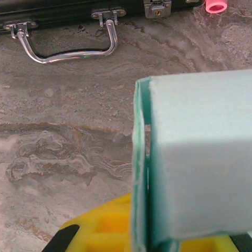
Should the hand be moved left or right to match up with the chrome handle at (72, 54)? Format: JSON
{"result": "left"}
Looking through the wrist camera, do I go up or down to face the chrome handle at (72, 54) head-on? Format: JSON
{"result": "up"}
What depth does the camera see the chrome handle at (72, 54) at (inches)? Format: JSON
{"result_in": 9.0}
